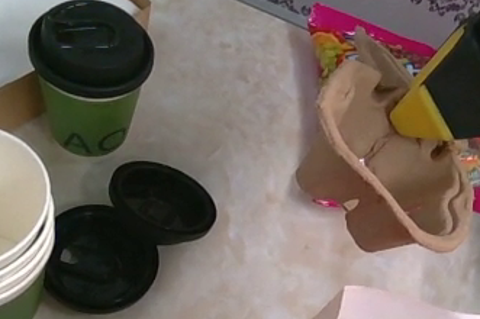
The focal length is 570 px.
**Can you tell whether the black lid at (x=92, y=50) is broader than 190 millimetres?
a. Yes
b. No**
b.

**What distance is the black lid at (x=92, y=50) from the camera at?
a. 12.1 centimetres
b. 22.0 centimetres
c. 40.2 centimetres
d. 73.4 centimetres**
c.

